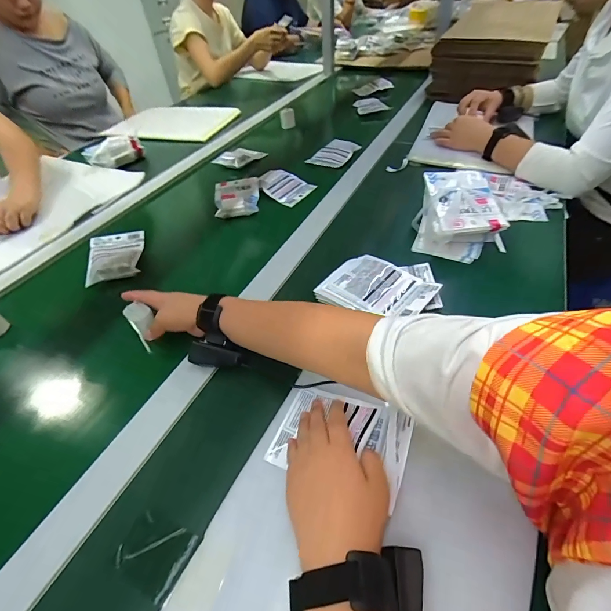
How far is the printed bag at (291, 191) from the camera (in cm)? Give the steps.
Opposite edges: (261, 176), (304, 198)
Actual size ≈ 11.4 cm
Size in pixels = sqrt((304 - 261)^2 + (198 - 176)^2) = 48 px
Focal length ≈ 340 px
Depth = focal length * actual size / size in pixels = 340 * 11.4 / 48 = 80.8 cm
